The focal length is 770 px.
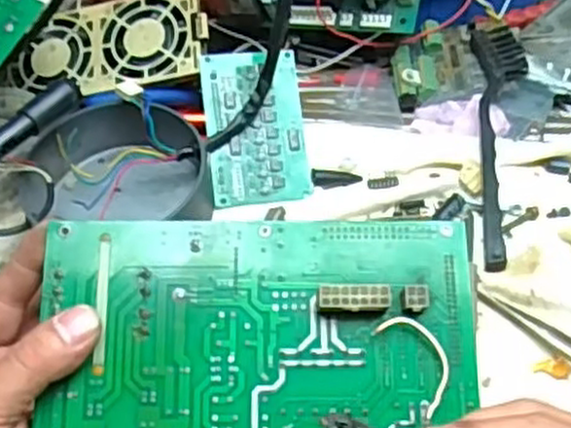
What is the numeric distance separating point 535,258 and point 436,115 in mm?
130

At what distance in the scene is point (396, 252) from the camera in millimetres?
350

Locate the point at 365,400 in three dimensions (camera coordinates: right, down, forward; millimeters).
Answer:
(34, 80, 333)

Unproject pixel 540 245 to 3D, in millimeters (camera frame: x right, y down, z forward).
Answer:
(136, 17, 415)

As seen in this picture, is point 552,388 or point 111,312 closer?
point 111,312

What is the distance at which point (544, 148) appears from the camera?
0.469 meters

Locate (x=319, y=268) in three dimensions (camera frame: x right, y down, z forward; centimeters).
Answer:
(1.5, 2.5, 34.7)

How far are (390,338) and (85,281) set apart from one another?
0.452 feet

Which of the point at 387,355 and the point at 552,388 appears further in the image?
the point at 552,388

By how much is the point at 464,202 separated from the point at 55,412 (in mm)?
255

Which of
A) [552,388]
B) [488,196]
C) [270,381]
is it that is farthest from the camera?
[488,196]

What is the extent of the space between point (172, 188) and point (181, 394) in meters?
0.174

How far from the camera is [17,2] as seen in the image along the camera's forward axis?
449mm

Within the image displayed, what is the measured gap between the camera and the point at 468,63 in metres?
0.514

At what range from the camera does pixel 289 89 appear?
47.5 centimetres

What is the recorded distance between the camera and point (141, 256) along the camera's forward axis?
34.5cm

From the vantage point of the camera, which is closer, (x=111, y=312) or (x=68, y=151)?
(x=111, y=312)

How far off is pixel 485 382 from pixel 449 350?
56mm

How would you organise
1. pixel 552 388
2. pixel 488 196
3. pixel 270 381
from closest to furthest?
pixel 270 381 → pixel 552 388 → pixel 488 196

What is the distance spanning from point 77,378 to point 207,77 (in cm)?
21.3

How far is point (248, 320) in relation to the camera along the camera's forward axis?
340 millimetres

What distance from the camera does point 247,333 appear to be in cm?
33.8

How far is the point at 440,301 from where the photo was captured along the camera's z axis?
34.5cm
